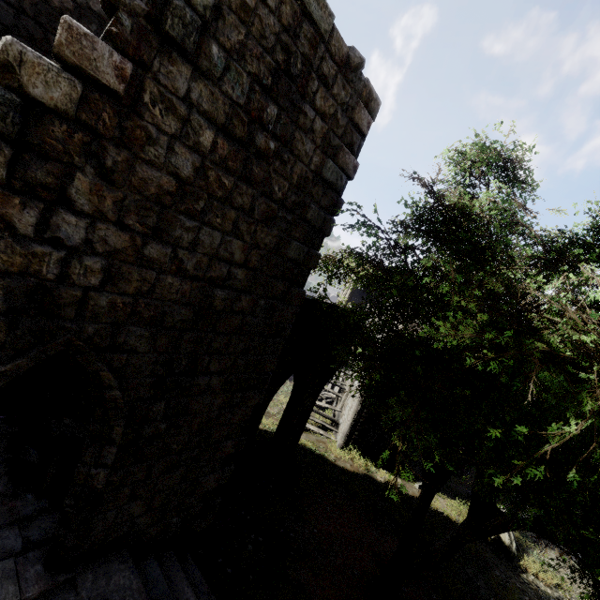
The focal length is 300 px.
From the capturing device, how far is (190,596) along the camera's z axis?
5.77 meters

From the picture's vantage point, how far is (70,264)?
11.1 feet

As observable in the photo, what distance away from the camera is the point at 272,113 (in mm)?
4512

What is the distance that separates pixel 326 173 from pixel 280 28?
2.21 meters

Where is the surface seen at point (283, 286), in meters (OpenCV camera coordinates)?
(-0.33, -0.28, 6.12)

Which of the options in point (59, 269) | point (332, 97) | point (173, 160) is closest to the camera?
point (59, 269)

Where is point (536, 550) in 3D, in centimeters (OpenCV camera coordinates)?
(1017, 1078, 1289)

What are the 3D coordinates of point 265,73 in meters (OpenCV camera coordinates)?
(-0.48, -3.18, 4.21)

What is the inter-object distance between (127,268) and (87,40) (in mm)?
2276

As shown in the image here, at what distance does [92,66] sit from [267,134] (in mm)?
2285

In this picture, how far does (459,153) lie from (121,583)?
10.5 meters

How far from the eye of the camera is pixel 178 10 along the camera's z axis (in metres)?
3.17

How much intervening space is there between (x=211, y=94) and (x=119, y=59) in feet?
3.48

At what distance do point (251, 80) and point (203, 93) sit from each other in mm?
786

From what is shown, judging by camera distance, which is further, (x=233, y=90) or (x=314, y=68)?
(x=314, y=68)

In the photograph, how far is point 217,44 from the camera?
143 inches

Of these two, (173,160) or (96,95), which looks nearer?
(96,95)

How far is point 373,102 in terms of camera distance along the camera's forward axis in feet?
19.9

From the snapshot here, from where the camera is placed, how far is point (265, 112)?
4.43 meters

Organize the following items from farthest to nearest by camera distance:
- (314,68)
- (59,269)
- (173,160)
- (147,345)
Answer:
(314,68) → (147,345) → (173,160) → (59,269)

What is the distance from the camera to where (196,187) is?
4090 mm

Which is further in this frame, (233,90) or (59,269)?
(233,90)

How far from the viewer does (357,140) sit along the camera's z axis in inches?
241
